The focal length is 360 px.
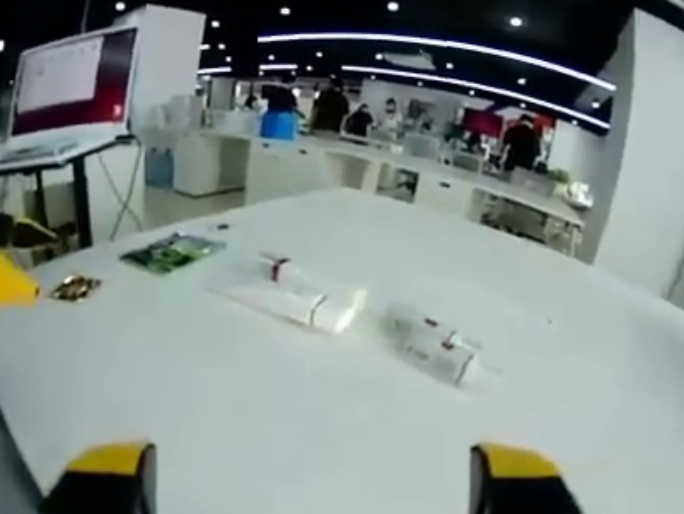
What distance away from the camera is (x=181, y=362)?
1.012ft

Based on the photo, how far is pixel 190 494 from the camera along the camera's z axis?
0.18 metres

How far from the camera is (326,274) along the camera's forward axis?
55.1 centimetres

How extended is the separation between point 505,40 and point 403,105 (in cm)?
208.5

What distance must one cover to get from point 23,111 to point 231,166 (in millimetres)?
3709

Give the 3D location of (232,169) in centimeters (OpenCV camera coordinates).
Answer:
(-130.9, -108.6, 414.8)

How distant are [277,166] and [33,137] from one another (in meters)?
2.65

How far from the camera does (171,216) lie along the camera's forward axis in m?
3.17

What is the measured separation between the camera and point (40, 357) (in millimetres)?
257

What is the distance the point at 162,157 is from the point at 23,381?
452.2cm

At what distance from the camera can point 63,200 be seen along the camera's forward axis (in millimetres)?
1608

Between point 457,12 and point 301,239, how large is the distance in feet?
14.29

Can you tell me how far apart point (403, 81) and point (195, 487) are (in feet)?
20.11

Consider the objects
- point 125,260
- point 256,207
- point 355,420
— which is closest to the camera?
point 355,420

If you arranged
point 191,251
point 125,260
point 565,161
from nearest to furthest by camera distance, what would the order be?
point 125,260 < point 191,251 < point 565,161

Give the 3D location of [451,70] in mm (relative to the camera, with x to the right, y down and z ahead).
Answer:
(1847, -3082, 5152)

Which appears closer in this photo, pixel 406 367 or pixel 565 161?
pixel 406 367

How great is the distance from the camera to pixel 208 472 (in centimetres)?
20.6

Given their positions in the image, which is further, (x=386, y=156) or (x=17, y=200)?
(x=386, y=156)

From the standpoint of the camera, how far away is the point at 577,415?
31.3 centimetres

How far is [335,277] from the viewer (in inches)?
21.47

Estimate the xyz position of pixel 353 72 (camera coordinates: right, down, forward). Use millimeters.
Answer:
(259, -3089, 5429)

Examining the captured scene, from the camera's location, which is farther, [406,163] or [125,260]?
[406,163]
